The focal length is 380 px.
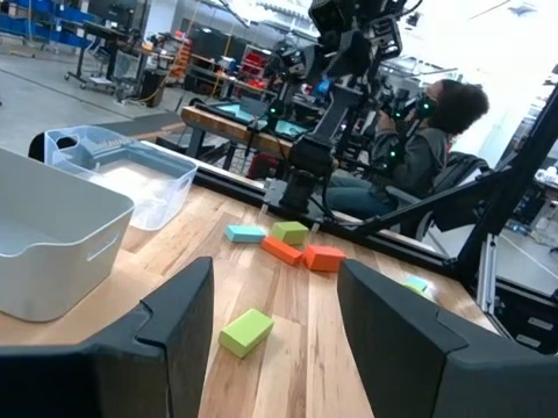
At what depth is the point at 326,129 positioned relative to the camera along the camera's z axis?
69.0 cm

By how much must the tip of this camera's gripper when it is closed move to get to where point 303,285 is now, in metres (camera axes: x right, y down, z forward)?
(0.031, 0.084, 0.407)

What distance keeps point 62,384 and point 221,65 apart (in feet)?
14.375

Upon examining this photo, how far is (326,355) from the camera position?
0.388 meters

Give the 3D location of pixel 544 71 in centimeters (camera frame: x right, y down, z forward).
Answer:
(270.7, -140.9, 402.7)

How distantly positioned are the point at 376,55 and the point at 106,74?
14.960 ft

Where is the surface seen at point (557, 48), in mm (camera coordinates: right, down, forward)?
(2796, -1623, 3982)

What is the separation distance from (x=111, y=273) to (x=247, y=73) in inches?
156.37

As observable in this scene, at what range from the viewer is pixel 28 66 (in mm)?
4624

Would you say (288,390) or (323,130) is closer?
(288,390)

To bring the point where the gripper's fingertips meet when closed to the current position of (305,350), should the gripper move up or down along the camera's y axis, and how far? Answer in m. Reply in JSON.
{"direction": "down", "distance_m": 0.124}

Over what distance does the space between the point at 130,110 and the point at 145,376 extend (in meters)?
4.476

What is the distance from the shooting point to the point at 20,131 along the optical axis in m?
3.093

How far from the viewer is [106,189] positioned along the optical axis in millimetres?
379

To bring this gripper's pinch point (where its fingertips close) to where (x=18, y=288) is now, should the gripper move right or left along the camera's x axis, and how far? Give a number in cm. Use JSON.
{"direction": "left", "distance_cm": 19.9}

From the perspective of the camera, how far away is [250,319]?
0.373 m

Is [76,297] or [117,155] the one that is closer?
[76,297]

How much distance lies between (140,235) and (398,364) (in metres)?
0.458

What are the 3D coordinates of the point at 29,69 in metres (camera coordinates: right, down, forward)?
(-3.250, -1.830, 4.665)

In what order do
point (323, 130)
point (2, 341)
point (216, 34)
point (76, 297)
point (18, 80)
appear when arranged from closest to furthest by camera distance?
point (2, 341)
point (76, 297)
point (323, 130)
point (216, 34)
point (18, 80)

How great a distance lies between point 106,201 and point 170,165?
373 millimetres

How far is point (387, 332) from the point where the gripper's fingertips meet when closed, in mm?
38

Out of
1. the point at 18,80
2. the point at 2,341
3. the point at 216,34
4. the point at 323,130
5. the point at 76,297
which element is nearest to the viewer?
the point at 2,341

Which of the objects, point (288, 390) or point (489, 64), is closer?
point (288, 390)

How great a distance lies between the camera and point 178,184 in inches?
21.32

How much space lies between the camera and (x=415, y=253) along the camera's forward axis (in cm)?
77.9

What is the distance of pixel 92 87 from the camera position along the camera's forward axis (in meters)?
4.455
